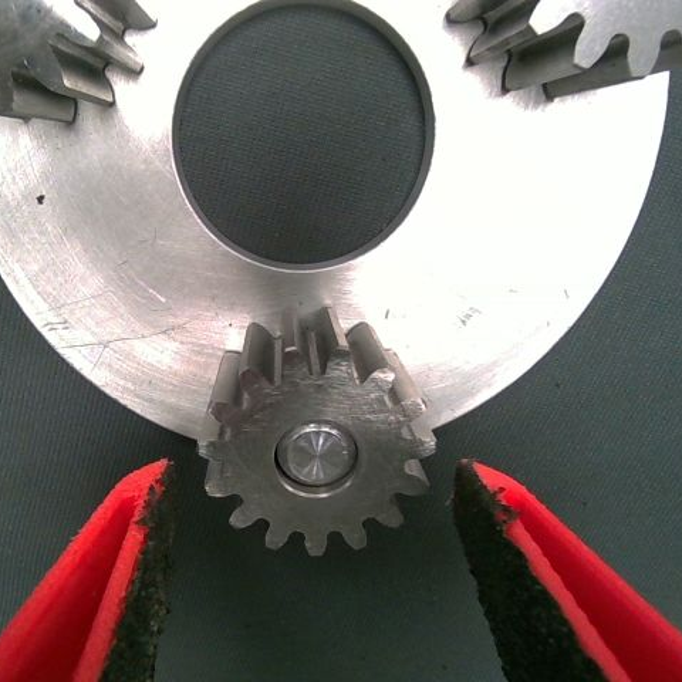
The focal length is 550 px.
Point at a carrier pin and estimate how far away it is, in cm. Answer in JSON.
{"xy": [317, 455], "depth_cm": 9.5}
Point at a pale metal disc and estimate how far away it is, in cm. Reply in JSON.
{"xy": [91, 240], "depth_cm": 11.4}
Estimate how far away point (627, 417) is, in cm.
13.2
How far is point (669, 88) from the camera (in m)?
0.11
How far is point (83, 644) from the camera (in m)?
0.07
